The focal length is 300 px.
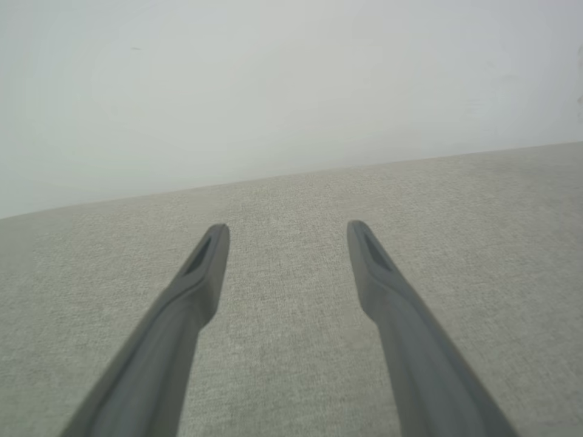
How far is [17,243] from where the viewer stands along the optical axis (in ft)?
0.979

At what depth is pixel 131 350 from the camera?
66 millimetres

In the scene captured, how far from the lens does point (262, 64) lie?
463mm

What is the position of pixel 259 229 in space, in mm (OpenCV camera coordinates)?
(-29, 9, 272)

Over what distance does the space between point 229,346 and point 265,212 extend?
14.6 cm

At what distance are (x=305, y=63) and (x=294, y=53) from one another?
0.022 m

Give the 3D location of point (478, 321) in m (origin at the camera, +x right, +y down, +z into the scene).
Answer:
(0.112, 0.062, 0.172)

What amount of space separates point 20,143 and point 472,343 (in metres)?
0.671

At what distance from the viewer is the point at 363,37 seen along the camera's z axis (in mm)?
456

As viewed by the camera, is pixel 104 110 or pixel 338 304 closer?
pixel 338 304

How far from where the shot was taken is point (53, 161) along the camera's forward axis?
511 mm

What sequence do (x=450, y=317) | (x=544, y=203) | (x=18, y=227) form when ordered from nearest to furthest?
(x=450, y=317), (x=544, y=203), (x=18, y=227)

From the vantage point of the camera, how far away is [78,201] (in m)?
0.552

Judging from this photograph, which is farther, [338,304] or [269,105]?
[269,105]

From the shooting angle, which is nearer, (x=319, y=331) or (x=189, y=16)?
(x=319, y=331)

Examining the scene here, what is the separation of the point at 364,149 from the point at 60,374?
1.714ft

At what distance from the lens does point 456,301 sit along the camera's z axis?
18.5cm

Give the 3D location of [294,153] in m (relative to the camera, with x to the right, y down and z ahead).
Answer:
(0.007, -0.121, 0.546)

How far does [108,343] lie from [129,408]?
0.155 meters

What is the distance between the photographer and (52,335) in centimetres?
19.3

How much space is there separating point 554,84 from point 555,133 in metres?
0.110

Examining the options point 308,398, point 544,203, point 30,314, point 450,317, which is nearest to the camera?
point 308,398

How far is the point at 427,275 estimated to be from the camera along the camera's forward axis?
0.204 metres
